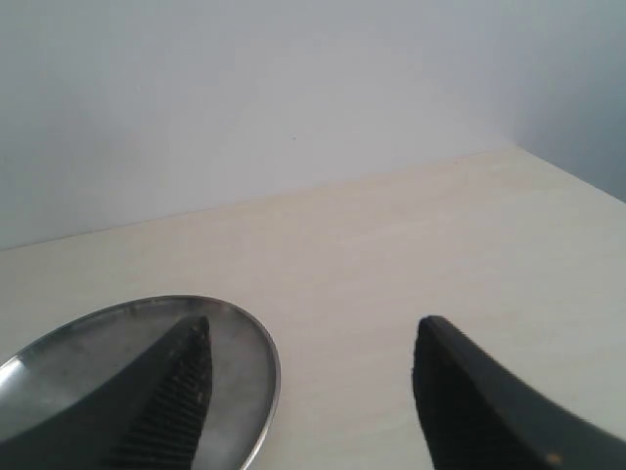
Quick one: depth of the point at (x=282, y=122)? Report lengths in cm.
67.4
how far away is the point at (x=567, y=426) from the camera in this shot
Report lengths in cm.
7.2
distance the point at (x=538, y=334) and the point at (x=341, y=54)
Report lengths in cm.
41.9
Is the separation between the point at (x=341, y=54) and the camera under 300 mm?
no
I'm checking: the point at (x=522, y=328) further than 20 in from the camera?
no
